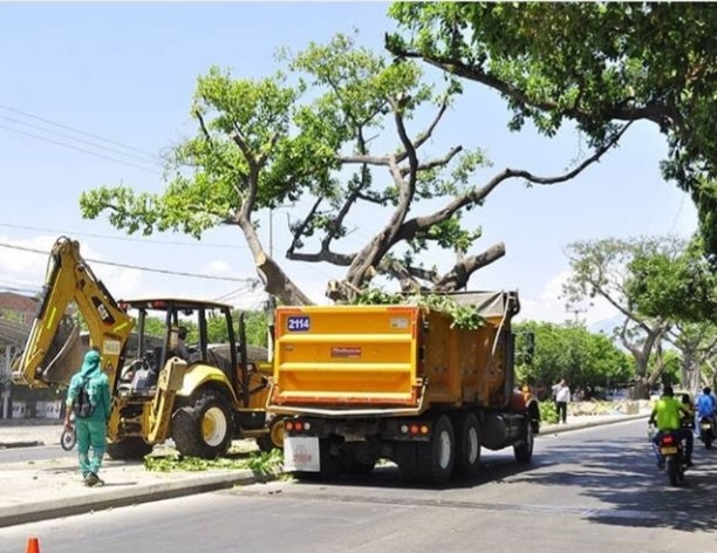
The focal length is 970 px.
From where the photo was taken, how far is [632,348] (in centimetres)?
6931

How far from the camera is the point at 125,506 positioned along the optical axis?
11.4 meters

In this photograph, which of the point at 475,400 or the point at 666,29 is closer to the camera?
the point at 666,29

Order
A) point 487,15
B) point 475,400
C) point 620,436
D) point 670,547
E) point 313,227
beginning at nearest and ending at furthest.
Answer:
point 670,547 → point 487,15 → point 475,400 → point 313,227 → point 620,436

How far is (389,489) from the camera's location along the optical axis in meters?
13.7

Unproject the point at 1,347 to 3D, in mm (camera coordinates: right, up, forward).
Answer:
(-13064, -2596, 35469)

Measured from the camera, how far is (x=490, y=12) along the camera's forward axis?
11391mm

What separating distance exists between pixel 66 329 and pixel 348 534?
677 centimetres

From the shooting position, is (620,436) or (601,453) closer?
(601,453)

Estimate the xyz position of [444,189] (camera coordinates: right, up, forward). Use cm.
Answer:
(209, 212, 2350)

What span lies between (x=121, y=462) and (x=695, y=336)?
6661cm

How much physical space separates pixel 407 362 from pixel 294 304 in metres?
6.67

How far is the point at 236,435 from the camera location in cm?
1609

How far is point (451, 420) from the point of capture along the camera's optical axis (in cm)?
1484

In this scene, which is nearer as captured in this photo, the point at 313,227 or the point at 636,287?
the point at 313,227

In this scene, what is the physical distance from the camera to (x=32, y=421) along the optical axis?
35688mm

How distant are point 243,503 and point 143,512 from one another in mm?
1425

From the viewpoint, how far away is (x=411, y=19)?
15328 millimetres

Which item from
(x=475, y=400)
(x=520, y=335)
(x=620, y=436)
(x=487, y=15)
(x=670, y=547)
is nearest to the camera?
(x=670, y=547)

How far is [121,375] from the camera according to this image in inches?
618

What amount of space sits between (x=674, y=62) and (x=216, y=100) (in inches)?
466

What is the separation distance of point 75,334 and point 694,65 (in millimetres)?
9396

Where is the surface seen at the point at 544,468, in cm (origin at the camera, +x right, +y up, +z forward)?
(337, -347, 1756)
